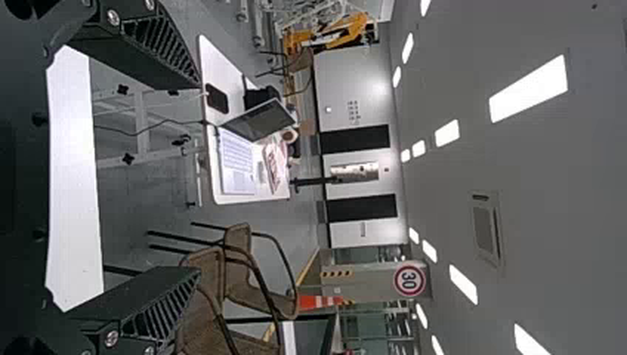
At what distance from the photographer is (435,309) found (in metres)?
6.968

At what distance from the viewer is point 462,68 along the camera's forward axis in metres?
4.218

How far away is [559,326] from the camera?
102.82 inches

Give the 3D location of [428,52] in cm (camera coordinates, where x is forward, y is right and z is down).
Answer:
(573.4, 196.4, -221.8)

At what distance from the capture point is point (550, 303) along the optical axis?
2.708m

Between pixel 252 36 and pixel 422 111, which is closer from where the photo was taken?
pixel 252 36

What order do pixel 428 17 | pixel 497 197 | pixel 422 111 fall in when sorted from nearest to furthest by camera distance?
pixel 497 197, pixel 428 17, pixel 422 111

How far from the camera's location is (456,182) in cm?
494.2

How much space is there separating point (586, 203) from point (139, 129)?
2.705m

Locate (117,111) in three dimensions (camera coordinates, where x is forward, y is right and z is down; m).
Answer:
(1.614, -1.018, -0.326)

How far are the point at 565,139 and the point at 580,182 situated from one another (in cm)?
32.6

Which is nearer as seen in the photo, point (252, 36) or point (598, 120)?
point (598, 120)

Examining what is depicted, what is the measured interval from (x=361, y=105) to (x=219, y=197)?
8.720 metres

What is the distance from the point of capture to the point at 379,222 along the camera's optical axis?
9581 mm

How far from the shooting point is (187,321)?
133.2 centimetres

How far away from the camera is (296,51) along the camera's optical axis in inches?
255.53

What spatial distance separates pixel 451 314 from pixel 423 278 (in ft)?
6.319

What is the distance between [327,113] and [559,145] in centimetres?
747.1

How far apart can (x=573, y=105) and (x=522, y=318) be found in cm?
222.3

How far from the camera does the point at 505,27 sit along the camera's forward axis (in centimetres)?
302.1

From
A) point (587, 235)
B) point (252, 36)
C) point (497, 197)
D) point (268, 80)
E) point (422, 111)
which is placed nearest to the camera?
point (587, 235)

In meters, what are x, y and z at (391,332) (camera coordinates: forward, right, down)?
(9.662, 2.193, 4.722)

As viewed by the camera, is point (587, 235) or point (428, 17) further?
point (428, 17)
